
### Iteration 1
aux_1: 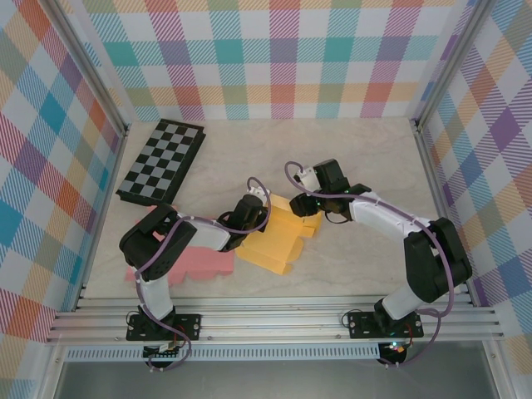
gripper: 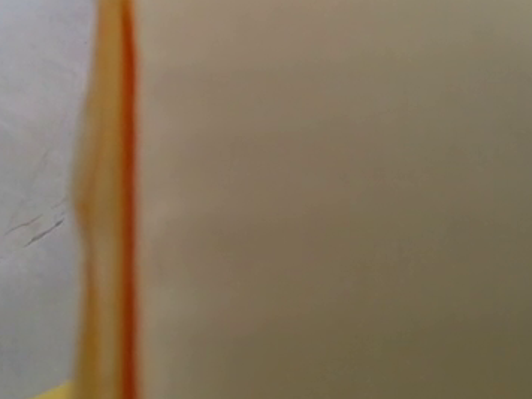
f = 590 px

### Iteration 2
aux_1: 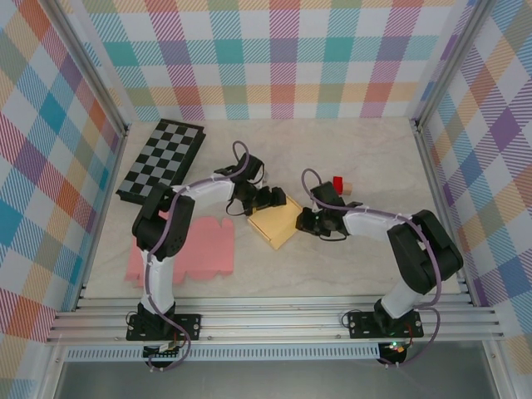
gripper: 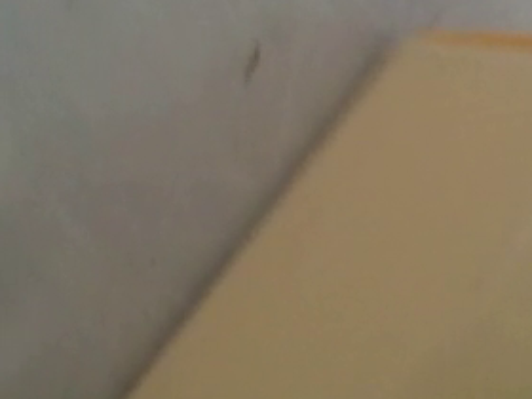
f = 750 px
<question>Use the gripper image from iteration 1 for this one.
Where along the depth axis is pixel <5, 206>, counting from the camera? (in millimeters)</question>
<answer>From the look of it, pixel <5, 206> is 128 mm from the camera.</answer>
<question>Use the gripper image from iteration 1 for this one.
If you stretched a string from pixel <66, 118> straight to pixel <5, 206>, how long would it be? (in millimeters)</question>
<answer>Pixel <66, 118> and pixel <5, 206> are 27 mm apart.</answer>

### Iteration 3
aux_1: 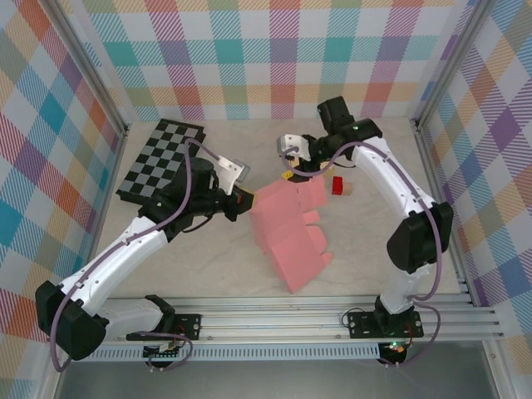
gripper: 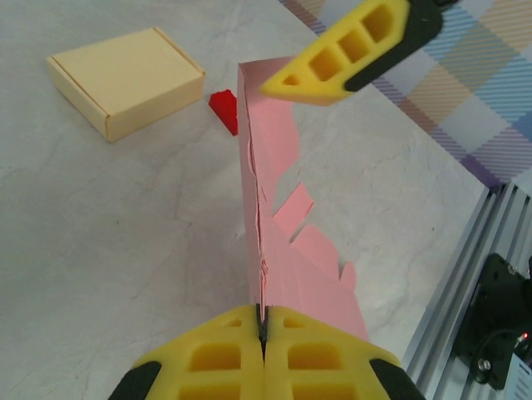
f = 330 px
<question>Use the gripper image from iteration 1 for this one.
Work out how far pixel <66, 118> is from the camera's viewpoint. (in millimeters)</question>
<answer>Pixel <66, 118> appears at a camera distance of 139 mm.</answer>
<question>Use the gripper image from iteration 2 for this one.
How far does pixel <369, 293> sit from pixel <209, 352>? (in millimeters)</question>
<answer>Taking depth into account, pixel <209, 352> and pixel <369, 293> are 23 mm apart.</answer>
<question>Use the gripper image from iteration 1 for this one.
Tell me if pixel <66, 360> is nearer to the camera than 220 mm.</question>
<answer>yes</answer>
